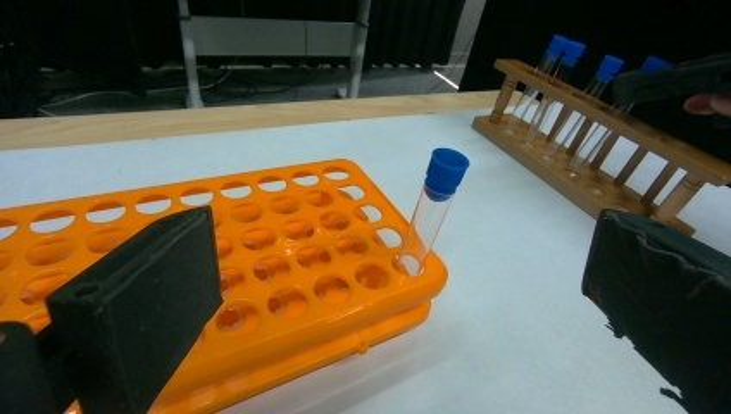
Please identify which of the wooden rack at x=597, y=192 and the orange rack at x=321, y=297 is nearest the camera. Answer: orange rack
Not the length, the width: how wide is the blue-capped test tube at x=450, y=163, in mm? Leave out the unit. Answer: 13
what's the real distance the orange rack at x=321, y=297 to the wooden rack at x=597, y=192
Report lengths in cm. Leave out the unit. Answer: 32.0
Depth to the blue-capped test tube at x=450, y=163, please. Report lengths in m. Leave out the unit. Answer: 0.156
